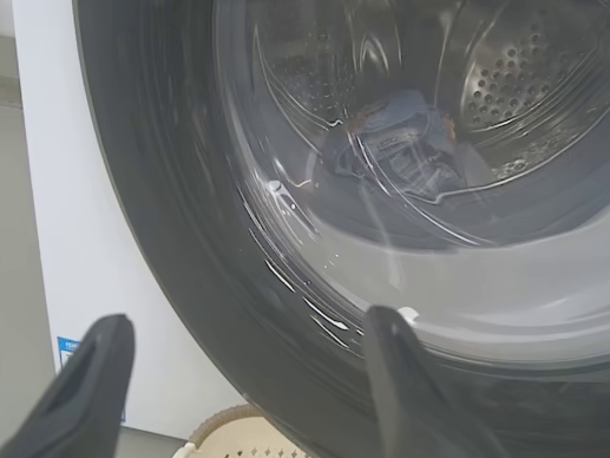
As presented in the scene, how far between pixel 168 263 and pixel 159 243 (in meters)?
0.02

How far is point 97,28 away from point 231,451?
13.80 inches

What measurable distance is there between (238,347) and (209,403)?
16.6 centimetres

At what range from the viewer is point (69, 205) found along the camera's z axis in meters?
0.43

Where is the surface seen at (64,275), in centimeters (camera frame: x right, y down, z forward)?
(-20.0, 4.0, 46.6)

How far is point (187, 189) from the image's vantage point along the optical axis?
38.4 centimetres

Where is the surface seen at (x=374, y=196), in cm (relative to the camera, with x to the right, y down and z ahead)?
(5.4, -2.4, 44.8)

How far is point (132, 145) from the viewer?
37.0cm

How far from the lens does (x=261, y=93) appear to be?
0.39 m

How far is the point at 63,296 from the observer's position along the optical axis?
479mm

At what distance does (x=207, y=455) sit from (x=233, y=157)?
0.24 m

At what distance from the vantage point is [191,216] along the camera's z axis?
392 millimetres

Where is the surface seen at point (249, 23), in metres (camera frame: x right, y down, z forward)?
(-0.035, -0.130, 0.360)

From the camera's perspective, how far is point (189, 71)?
35.6 centimetres

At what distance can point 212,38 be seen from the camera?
35.7cm

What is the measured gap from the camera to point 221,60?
36.8 centimetres
